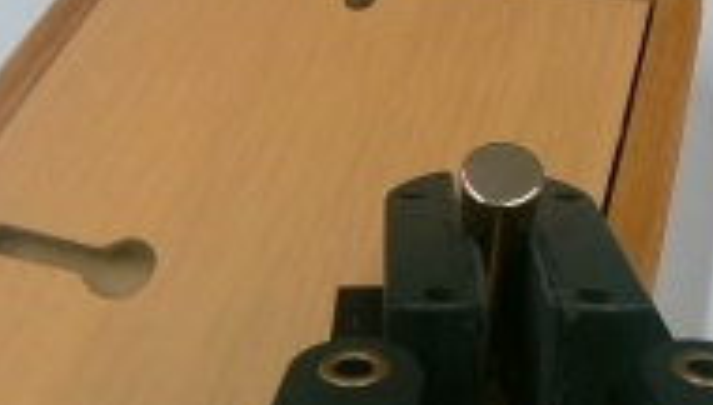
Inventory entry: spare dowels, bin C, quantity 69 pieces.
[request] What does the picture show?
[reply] A black gripper holds a shiny metal cylinder above a wooden board that has recesses cut into it.
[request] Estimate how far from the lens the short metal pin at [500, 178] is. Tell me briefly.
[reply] The camera is separated from the short metal pin at [500, 178] by 93 millimetres.
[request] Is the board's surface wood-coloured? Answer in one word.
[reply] Yes
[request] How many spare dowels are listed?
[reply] The entry lists 69 pieces.
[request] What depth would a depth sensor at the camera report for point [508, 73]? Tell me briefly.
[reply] Along the camera's viewing axis, point [508, 73] is 141 millimetres out.
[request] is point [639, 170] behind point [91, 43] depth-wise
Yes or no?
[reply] no
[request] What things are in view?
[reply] A black gripper, a metal cylinder and a wooden board with cut-out recesses are in view.
